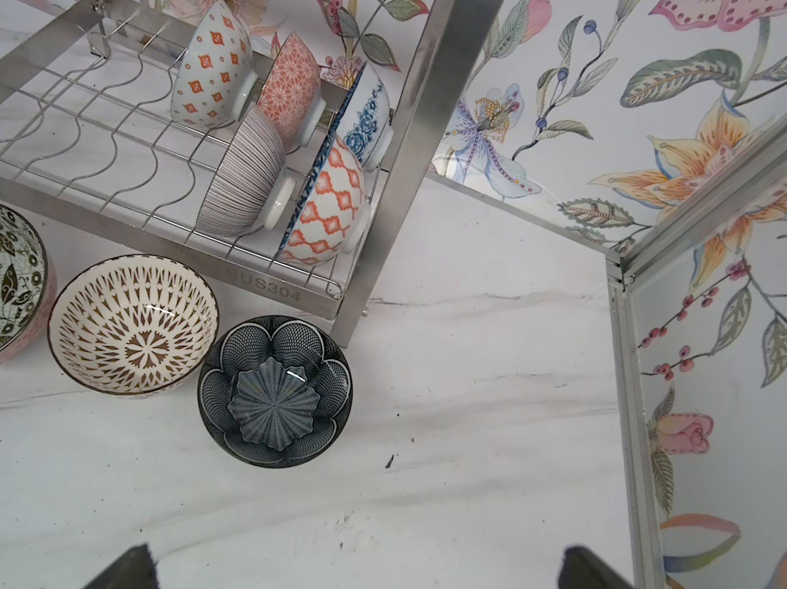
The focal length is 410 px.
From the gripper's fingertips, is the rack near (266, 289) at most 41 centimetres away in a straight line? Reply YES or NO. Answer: YES
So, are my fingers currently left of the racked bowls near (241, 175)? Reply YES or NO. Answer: NO
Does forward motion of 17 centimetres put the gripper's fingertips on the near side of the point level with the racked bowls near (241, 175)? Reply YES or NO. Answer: YES
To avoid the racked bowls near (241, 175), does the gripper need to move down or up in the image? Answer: down
